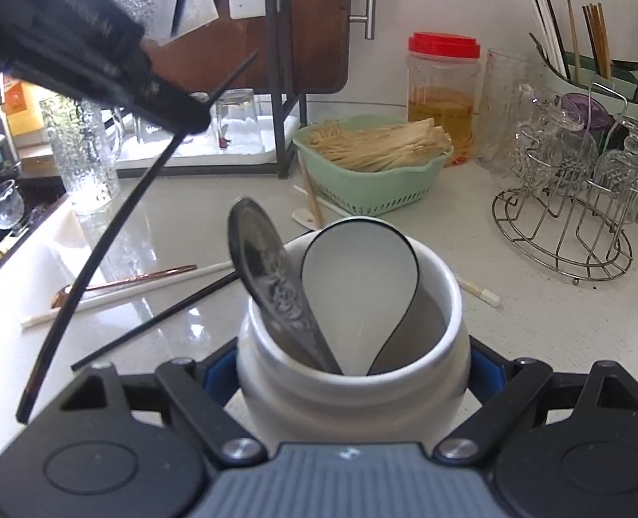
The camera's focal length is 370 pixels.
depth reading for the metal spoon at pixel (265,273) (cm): 8.4
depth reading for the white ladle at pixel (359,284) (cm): 12.0
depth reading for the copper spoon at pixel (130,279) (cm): 31.0
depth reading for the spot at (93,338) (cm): 26.0
